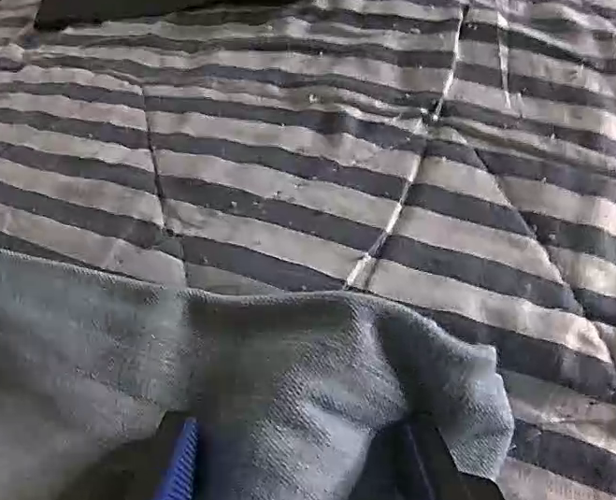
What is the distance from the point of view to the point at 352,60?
8.57 inches

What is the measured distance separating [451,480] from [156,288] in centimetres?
8.5

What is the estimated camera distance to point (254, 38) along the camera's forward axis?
0.245 m

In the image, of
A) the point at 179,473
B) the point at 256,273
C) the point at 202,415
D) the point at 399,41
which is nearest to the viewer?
the point at 179,473

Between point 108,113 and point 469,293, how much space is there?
6.84 inches

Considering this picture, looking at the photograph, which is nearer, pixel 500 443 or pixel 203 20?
pixel 500 443

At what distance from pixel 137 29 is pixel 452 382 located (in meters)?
0.254

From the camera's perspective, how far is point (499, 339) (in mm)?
138

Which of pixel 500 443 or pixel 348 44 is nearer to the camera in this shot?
pixel 500 443

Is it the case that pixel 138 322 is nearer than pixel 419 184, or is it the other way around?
pixel 138 322

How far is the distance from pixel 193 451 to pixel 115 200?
0.390ft

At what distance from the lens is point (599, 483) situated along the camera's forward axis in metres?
0.111

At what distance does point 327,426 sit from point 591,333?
7.3cm

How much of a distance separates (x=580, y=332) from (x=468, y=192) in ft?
0.181

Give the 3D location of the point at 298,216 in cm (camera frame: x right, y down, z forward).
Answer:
(-0.3, -1.0, 17.6)

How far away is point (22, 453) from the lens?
126 millimetres

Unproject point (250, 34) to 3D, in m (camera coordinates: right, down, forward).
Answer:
(-0.026, -0.099, 0.248)

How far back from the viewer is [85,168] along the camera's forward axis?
0.711 ft

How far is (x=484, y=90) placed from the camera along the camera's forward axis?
192 mm

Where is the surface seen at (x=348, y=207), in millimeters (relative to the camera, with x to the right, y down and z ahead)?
(12, -13, 174)

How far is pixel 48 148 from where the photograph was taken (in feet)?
0.765

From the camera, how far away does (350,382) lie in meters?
0.116

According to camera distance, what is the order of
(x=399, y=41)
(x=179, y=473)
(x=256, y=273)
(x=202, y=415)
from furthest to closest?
(x=399, y=41) → (x=256, y=273) → (x=202, y=415) → (x=179, y=473)
